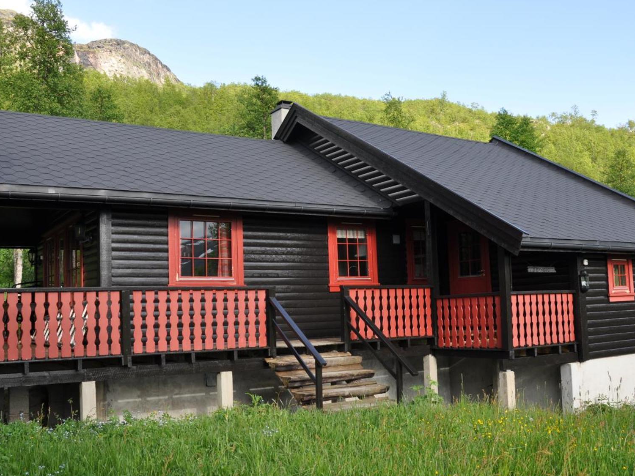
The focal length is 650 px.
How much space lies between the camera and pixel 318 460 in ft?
17.3

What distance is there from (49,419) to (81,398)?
3073 mm

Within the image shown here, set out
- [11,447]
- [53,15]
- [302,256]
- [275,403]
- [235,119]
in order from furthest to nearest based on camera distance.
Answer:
[235,119] > [53,15] > [302,256] > [275,403] > [11,447]

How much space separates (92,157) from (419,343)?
22.2 ft

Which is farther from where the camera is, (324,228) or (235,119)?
(235,119)

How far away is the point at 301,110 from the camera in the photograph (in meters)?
15.8

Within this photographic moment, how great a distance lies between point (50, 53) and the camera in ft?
104

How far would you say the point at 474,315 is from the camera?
11395 mm

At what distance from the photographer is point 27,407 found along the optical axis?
33.1 ft

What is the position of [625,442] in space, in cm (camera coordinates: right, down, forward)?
(280, 187, 601)

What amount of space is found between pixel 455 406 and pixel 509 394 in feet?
11.2

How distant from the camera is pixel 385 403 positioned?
867cm

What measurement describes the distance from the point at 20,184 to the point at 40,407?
448 cm

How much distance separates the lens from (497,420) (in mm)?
7242

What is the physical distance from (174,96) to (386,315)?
57.1 metres

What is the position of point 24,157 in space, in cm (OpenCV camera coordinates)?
(-470, -129, 1035)

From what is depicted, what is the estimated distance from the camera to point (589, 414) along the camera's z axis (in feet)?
25.7

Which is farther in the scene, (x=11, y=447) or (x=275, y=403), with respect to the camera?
(x=275, y=403)

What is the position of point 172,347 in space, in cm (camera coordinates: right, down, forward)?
(-214, 162, 956)

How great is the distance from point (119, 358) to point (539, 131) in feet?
236

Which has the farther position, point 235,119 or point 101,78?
point 101,78

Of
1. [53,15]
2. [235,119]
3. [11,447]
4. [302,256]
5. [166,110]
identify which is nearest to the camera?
[11,447]

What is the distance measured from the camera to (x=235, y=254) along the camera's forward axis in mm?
11514
